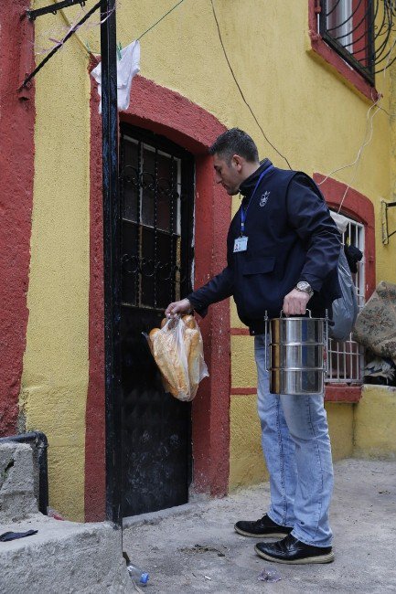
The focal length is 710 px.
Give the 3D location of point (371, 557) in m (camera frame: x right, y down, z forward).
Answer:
(0.85, 1.28, 3.47)

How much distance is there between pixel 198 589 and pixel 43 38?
267 centimetres

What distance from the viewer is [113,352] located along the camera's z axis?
2787 millimetres

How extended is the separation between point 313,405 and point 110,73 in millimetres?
1751

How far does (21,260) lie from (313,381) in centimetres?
147

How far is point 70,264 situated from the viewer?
11.9 ft

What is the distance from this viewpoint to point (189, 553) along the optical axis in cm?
345

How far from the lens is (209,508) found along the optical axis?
14.3 feet

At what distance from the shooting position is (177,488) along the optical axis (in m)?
4.51

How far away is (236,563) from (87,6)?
293 centimetres

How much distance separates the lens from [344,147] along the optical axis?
21.6 feet

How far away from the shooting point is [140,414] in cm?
428

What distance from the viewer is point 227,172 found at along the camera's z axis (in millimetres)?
3736

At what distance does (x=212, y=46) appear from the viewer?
4.82 meters

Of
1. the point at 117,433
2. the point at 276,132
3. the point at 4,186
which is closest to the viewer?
the point at 117,433

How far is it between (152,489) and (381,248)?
4070 millimetres

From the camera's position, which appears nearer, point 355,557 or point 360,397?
point 355,557

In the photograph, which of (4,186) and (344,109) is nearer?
(4,186)

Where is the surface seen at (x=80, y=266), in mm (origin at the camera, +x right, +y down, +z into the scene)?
(-609, -159, 3682)

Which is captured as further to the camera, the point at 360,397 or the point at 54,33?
the point at 360,397

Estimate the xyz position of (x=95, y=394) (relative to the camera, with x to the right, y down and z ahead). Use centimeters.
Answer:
(-54, 51, 370)

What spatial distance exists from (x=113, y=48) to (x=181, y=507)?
2748 millimetres

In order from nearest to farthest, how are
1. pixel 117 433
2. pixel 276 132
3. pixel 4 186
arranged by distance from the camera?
1. pixel 117 433
2. pixel 4 186
3. pixel 276 132
